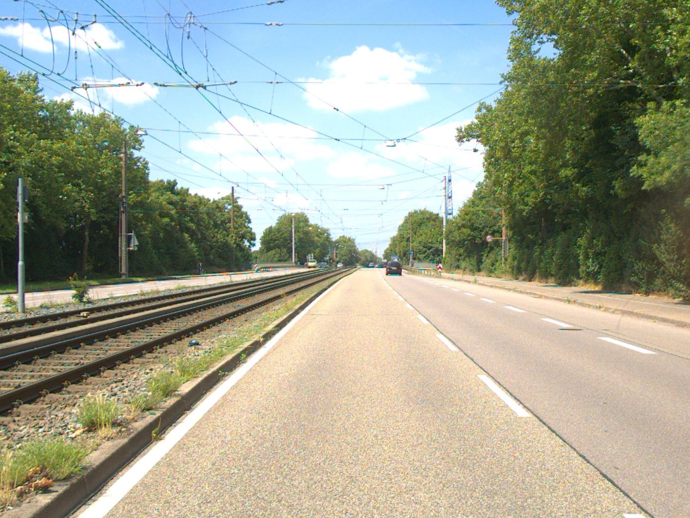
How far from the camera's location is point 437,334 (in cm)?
1646

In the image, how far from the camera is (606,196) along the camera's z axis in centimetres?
3573

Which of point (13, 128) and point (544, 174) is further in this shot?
point (13, 128)

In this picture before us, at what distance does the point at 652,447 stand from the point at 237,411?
13.0 ft

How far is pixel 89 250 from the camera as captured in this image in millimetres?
75631

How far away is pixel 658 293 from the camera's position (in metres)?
32.0

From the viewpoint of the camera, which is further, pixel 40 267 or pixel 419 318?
pixel 40 267

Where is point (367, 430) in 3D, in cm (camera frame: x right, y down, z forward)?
(21, 148, 716)

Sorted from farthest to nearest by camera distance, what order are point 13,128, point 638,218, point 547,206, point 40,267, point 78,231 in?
point 78,231 → point 40,267 → point 13,128 → point 547,206 → point 638,218

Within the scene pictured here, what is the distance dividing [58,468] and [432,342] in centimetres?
1050

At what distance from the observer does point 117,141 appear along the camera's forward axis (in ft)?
237

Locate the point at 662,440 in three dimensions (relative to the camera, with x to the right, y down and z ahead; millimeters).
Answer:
(2775, 1510, 6787)

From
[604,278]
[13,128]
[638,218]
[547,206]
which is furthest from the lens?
[13,128]

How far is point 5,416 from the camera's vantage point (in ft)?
27.2

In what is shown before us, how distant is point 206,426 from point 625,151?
97.2 ft

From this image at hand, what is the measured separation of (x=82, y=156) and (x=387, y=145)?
29273mm

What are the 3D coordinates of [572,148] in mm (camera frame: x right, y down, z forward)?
(11446, -5304, 39414)

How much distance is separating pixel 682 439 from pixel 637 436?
382mm

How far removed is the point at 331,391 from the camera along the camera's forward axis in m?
9.41

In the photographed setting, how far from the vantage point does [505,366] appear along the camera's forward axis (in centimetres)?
1161

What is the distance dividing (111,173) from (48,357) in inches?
2369

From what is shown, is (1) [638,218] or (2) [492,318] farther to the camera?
(1) [638,218]

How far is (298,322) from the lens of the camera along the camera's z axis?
19.8m
